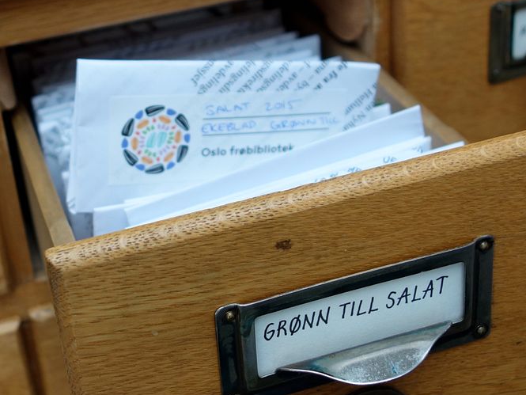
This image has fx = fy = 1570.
What's the camera's distance to the white paper envelope at x=201, y=119, in millimeters? Just the number. Answer: 530
which is bigger between the white paper envelope at x=201, y=119 and the metal label holder at x=364, y=355 Answer: white paper envelope
i need the depth for the metal label holder at x=364, y=355
Use millimeters. Just the number. Answer: 457
